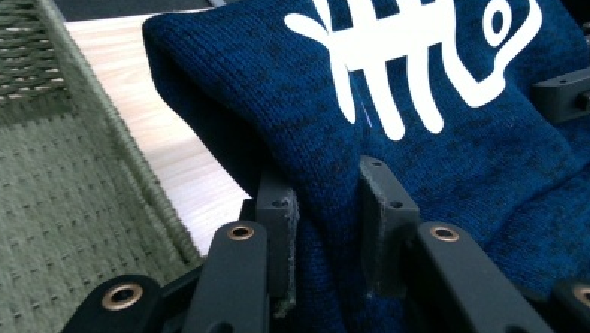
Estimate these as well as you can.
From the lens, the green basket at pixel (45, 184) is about 26 cm away.
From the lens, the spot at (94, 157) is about 28 cm away.
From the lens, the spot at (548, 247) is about 12 cm away.
